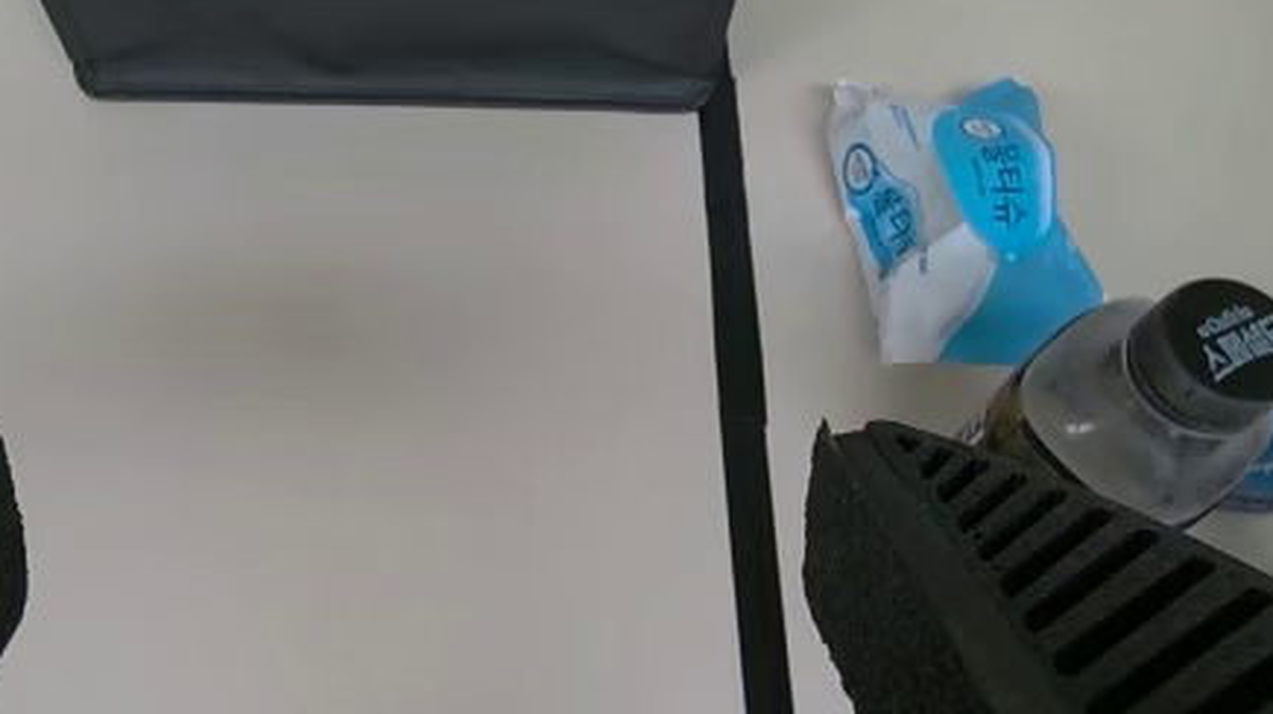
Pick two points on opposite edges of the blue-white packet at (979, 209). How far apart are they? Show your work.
True size ~ 7.7 cm
Opposite edges: (858, 242), (1051, 191)
Apparent size = sqrt((1051 - 858)**2 + (242 - 191)**2) = 200 px
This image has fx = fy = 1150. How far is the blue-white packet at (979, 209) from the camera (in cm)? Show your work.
Depth = focal length * true size / apparent size = 1150 * 7.7 / 200 = 44.3 cm
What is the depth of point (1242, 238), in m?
0.515
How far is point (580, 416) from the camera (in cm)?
47.4
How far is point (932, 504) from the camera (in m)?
0.095
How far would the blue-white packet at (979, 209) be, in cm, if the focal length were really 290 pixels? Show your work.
Depth = focal length * true size / apparent size = 290 * 7.7 / 200 = 11.2 cm
